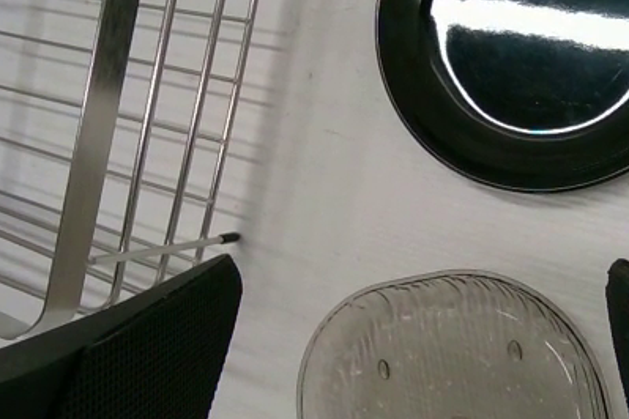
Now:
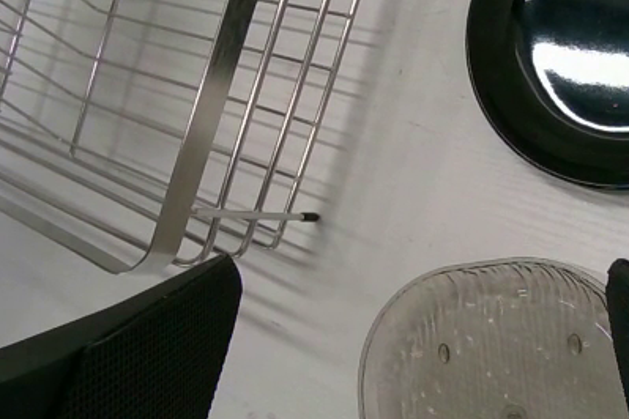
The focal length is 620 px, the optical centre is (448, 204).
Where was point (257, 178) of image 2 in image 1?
[167, 199]
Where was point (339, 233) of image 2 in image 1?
[263, 252]
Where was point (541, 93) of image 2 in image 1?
[460, 98]
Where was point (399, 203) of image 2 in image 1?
[323, 217]
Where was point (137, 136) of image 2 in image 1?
[31, 160]
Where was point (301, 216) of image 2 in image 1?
[220, 239]
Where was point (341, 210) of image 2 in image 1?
[262, 227]
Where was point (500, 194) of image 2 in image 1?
[427, 201]
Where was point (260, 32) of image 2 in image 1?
[147, 38]
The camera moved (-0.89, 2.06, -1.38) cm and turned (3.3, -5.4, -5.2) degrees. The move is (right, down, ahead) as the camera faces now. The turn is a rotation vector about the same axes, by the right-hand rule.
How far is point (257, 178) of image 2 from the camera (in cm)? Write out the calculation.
Match in image 1: (167, 199)
Lens distortion: small
Corrected for the turn = (167, 199) rotated by (-3.3, 5.4, 5.2) degrees = (235, 212)
Shift in y = 212 - 178 = 34 px
Pixels from centre = 212 - 204 = 8 px
Depth = (focal length · move down - pixels from centre · move ahead) / shift = (620 · 2.06 - 8 · (-1.38)) / 34 = (1277.2 - (-11.04)) / 34 = 1288.24 / 34 = 37.9 cm
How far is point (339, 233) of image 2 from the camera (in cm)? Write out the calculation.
Match in image 1: (263, 252)
Lens distortion: small
Corrected for the turn = (263, 252) rotated by (-3.3, 5.4, 5.2) degrees = (319, 272)
Shift in y = 272 - 233 = 39 px
Pixels from centre = 272 - 204 = 68 px
Depth = (focal length · move down - pixels from centre · move ahead) / shift = (620 · 2.06 - 68 · (-1.38)) / 39 = (1277.2 - (-93.84)) / 39 = 1371.04 / 39 = 35.2 cm
